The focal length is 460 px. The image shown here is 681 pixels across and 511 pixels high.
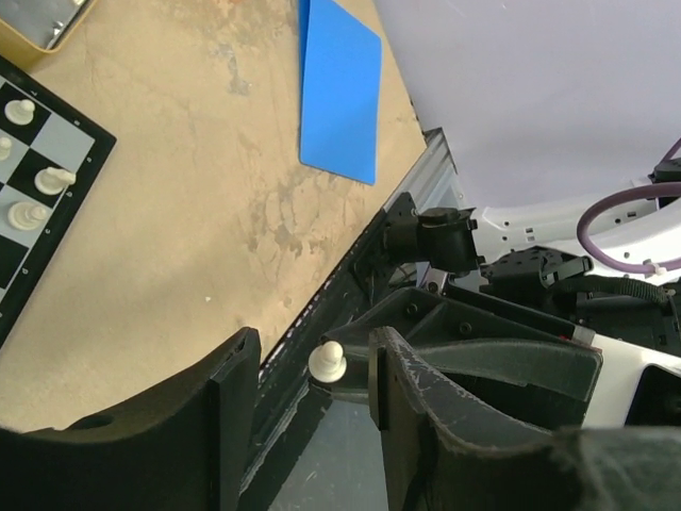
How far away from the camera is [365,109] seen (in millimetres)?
665

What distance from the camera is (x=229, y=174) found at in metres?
0.473

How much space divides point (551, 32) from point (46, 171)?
67.6cm

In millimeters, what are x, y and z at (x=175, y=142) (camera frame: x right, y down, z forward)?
(-154, -105, 426)

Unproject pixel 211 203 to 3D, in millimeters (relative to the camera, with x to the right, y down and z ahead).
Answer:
(-128, -51, 453)

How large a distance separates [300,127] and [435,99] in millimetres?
358

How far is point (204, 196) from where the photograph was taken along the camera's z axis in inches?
17.61

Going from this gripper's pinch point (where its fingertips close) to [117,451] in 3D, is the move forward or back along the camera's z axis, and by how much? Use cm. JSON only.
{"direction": "back", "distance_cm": 9.8}

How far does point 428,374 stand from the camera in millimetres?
101

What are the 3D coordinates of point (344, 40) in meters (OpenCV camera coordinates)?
(0.005, -0.292, 0.624)

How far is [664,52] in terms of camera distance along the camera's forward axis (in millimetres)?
613

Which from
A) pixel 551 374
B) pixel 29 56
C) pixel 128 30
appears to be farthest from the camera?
pixel 128 30

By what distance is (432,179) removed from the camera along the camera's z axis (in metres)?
0.820

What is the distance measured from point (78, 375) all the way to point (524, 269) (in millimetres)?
349

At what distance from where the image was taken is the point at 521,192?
0.848 m

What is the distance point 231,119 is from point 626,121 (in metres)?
0.591

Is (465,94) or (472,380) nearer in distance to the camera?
(472,380)

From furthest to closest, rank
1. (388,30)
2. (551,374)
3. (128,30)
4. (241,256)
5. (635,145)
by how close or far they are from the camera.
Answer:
1. (388,30)
2. (635,145)
3. (241,256)
4. (128,30)
5. (551,374)

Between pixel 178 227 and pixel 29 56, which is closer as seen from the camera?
pixel 29 56

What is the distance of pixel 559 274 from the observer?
0.343 meters

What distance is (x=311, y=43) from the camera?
57.4cm

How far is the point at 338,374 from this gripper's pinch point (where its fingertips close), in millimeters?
48

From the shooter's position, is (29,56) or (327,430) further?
(327,430)

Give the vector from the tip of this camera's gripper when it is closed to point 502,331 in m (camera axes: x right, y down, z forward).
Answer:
(0.086, 0.011, 0.074)

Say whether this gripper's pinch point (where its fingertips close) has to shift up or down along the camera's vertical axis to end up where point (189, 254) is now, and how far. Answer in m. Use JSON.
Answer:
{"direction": "up", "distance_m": 0.027}

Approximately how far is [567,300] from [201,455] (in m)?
0.306

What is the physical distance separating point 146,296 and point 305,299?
0.204 m
